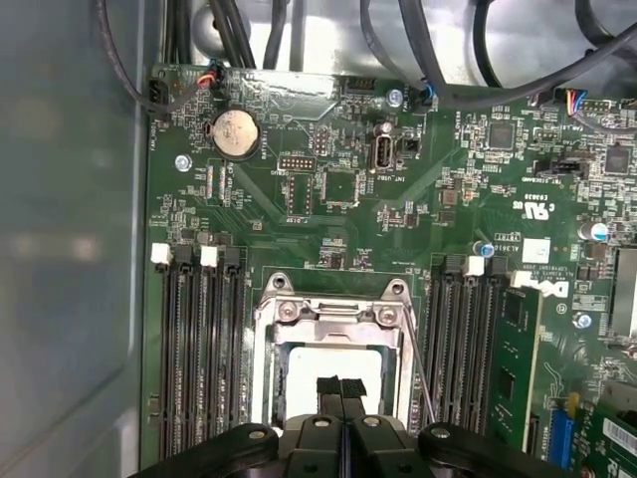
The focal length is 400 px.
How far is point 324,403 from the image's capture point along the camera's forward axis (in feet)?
0.443

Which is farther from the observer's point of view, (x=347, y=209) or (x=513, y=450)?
(x=347, y=209)

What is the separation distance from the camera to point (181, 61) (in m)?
0.191

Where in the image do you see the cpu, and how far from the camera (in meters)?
(304, 363), 0.183 meters

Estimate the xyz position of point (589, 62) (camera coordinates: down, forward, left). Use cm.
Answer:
(-8.0, 17.1, -11.9)

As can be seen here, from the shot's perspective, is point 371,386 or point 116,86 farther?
point 371,386

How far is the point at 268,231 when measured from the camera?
7.30 inches

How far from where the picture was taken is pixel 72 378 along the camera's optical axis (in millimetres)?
134

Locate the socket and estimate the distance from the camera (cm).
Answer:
(328, 316), 18.3 cm

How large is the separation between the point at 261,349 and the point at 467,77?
0.168m

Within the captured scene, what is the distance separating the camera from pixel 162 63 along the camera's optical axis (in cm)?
17.9

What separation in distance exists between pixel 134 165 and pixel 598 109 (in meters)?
0.219

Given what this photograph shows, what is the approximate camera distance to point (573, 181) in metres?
0.189

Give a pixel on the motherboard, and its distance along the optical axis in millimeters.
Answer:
[349, 199], 186 millimeters

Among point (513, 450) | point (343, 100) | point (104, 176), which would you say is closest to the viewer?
point (513, 450)

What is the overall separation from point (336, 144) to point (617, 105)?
13.7cm

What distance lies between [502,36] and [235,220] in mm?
162

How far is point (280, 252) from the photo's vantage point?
18.6cm

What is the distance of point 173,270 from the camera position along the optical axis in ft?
0.586

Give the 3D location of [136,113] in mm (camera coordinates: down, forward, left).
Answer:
(-58, 172, 80)
